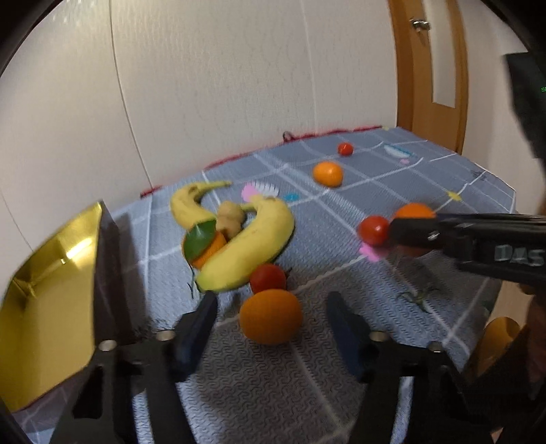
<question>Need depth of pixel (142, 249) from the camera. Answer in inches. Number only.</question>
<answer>8.5</answer>
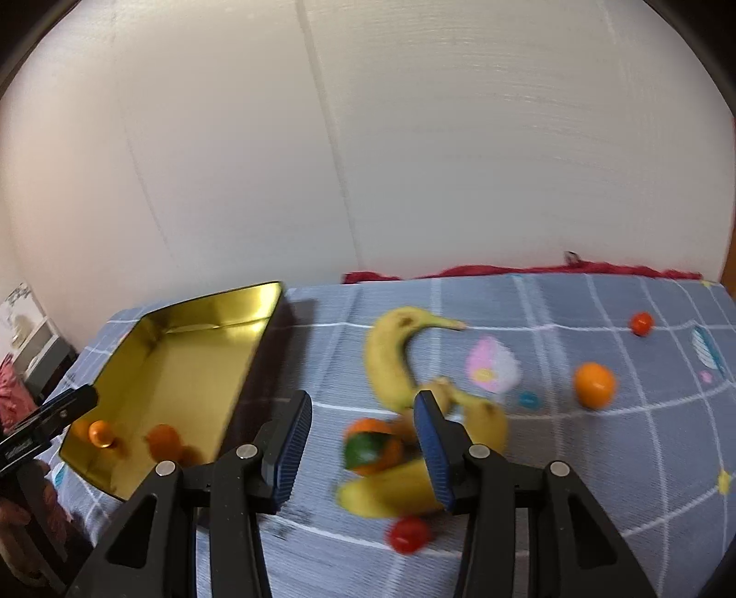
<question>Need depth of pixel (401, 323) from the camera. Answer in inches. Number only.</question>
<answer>10.5</answer>
